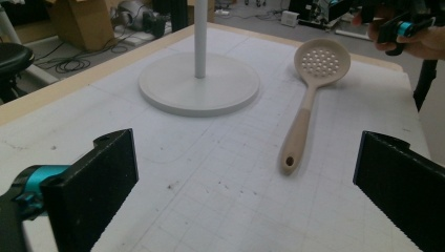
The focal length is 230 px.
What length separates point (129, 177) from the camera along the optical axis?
0.086 meters

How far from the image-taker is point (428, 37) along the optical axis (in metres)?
0.318

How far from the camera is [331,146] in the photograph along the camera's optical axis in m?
0.303

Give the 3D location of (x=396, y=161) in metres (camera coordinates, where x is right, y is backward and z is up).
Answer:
(0.054, -0.071, -0.011)

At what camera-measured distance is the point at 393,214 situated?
0.234 feet

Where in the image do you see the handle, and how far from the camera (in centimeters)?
(298,134), 29.4 centimeters

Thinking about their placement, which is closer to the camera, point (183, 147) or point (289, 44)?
point (183, 147)

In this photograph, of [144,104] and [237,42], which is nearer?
[144,104]

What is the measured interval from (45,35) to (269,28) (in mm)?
2543

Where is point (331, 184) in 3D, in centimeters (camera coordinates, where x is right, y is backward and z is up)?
(12.2, -25.4, -6.5)

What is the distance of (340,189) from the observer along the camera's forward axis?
250mm

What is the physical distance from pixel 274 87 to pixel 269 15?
11.945ft

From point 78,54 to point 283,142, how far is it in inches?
90.44

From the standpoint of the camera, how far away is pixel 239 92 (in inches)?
14.62

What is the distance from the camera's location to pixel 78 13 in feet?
6.118

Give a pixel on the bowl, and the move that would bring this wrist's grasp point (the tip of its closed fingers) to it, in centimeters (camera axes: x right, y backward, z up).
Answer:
(321, 62), offset (18.5, -33.2, 13.2)

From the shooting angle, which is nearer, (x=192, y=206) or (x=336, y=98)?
(x=192, y=206)

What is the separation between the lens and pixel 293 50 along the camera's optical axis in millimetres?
570

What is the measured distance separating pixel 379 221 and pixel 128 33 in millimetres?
2783
